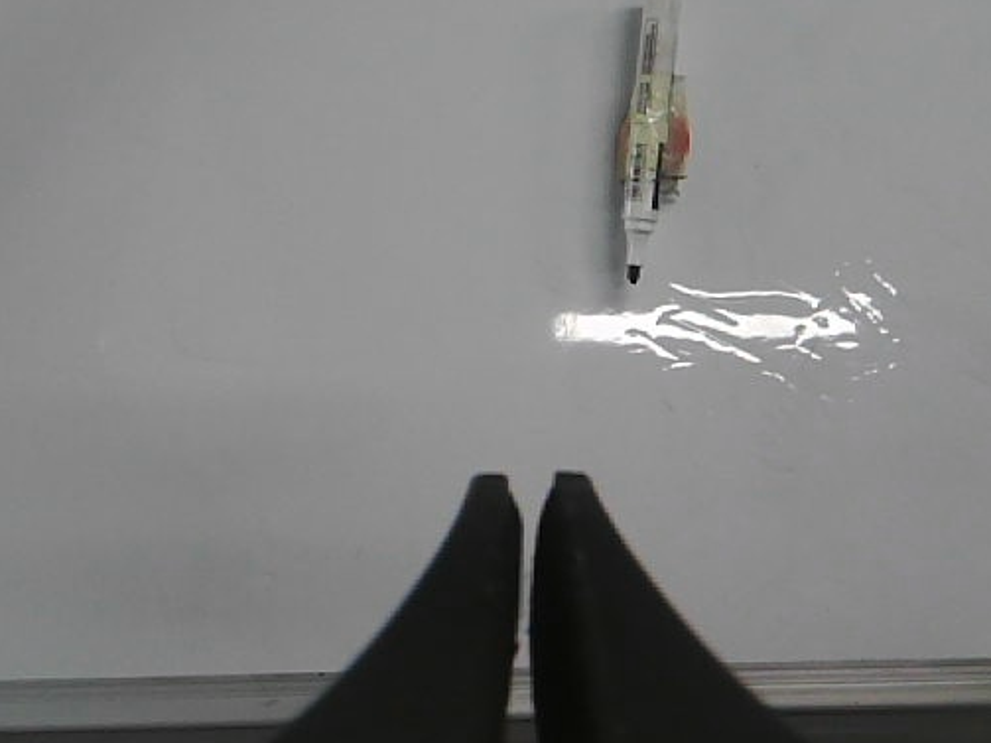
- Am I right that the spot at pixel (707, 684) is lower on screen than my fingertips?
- Yes.
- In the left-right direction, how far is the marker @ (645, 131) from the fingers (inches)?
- 2.0in to the right to line up with the marker @ (645, 131).
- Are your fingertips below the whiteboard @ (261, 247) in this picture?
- Yes.
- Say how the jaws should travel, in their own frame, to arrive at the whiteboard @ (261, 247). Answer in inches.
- Measured from the fingertips in the gripper's own frame, the whiteboard @ (261, 247) lies 4.3in to the left, 2.5in down and 11.3in forward.
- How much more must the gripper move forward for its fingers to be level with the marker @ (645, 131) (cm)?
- The marker @ (645, 131): 28.9cm.
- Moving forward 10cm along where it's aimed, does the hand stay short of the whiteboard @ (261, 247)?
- yes
